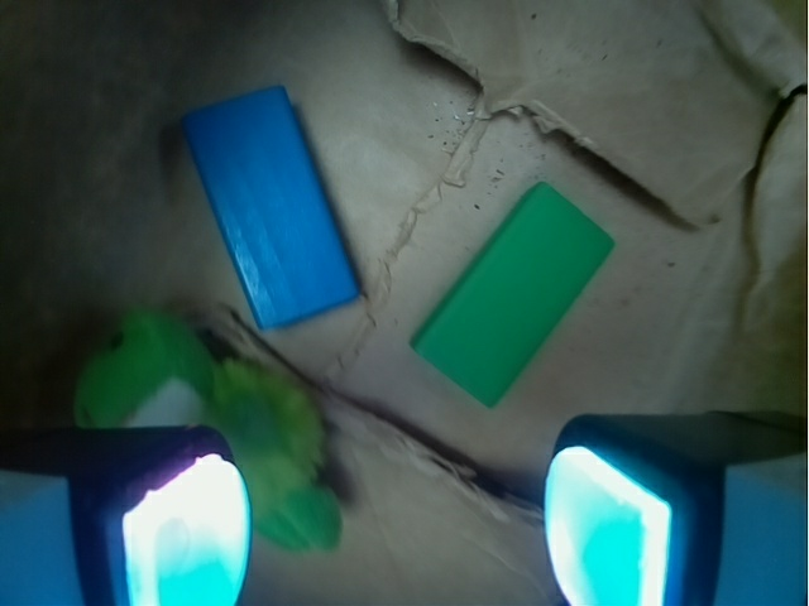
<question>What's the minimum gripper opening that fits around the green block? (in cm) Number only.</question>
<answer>3.0</answer>
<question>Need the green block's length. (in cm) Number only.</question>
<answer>6.0</answer>
